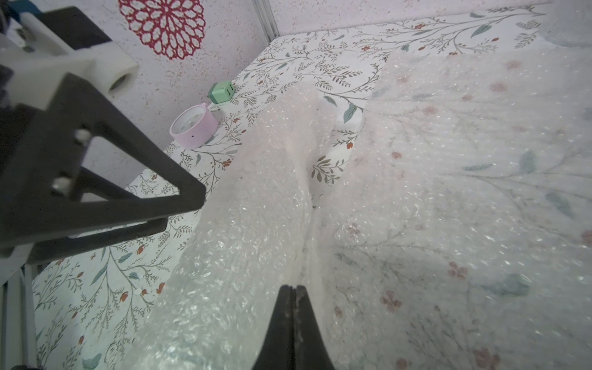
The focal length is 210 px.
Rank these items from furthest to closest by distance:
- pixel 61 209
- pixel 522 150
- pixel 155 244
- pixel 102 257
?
pixel 102 257 > pixel 155 244 > pixel 522 150 > pixel 61 209

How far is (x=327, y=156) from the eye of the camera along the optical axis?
27.0cm

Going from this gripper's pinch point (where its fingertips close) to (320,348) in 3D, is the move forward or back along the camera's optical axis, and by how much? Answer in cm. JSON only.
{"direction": "back", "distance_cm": 3.4}

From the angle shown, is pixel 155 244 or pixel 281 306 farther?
pixel 155 244

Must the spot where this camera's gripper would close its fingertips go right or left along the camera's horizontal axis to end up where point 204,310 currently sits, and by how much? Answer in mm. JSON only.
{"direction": "left", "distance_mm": 52}

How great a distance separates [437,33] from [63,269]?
700 millimetres

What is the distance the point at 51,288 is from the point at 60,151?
394 mm

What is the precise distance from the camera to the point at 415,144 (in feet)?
0.77

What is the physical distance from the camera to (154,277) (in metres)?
0.26

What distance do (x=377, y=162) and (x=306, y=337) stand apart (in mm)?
208

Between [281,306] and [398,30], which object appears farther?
[398,30]

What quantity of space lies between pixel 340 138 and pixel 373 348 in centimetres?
21.2

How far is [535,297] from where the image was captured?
0.14 m

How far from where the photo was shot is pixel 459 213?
0.18 meters

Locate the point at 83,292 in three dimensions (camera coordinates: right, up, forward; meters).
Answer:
(-0.291, -0.143, 0.286)

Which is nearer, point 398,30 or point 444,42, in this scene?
point 444,42

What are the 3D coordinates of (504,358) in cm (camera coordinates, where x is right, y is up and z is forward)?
(13.1, -10.2, 12.8)

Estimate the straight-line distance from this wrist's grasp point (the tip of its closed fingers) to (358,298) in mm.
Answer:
101

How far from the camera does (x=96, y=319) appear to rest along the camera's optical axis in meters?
0.25

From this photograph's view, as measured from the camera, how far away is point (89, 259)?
12.62 inches

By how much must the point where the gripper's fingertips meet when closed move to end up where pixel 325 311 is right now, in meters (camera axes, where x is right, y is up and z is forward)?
(0.027, -0.052, 0.079)

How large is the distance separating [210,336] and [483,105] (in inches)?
12.88

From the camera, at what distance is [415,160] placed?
22.4cm

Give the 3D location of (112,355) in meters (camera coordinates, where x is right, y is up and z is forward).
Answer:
(-0.192, -0.172, 0.219)

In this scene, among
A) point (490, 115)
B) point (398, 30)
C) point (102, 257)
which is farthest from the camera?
point (398, 30)

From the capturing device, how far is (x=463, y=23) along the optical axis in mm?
326

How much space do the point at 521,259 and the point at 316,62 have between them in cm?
40.8
